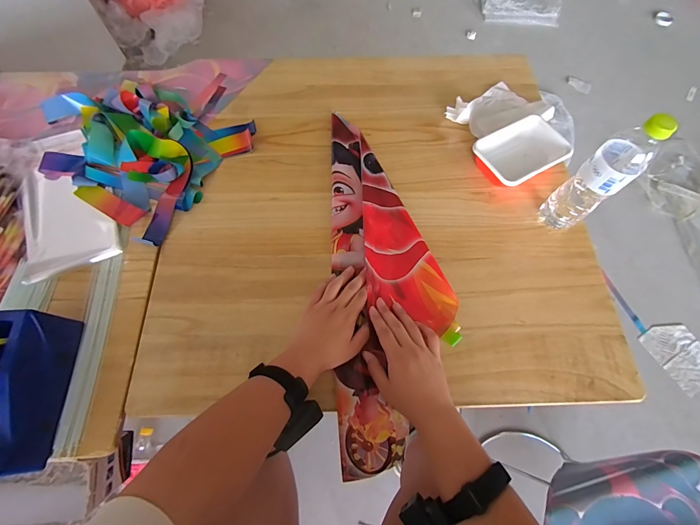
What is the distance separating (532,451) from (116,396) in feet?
3.260

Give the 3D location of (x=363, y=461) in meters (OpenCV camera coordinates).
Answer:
(0.018, 0.268, 0.443)

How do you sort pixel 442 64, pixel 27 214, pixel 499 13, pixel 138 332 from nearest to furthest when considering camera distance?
pixel 138 332 < pixel 27 214 < pixel 442 64 < pixel 499 13

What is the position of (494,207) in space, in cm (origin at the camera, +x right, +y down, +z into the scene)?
(27.9, -10.5, 63.3)

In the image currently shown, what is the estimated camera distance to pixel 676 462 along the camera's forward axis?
1.823 ft

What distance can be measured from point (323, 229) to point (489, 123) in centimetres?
43.6

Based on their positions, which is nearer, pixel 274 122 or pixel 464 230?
pixel 464 230

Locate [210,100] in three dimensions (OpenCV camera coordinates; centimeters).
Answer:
(-30.2, -35.2, 71.3)

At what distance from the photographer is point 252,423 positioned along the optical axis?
34.9 cm

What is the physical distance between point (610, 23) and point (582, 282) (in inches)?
75.47

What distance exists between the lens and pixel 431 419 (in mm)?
427

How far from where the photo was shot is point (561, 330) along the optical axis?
0.548m

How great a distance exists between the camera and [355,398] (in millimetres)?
486

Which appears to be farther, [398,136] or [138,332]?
[398,136]

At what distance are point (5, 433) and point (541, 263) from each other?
0.838 meters

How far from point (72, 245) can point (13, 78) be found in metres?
0.521

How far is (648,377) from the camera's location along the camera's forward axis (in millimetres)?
991

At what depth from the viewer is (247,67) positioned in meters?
0.751

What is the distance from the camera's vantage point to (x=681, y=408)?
94.5 cm

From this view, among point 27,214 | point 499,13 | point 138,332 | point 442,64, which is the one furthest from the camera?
point 499,13

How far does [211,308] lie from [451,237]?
439 mm

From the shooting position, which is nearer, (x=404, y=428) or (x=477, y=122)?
(x=404, y=428)

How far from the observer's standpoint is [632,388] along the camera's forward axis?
0.516 meters
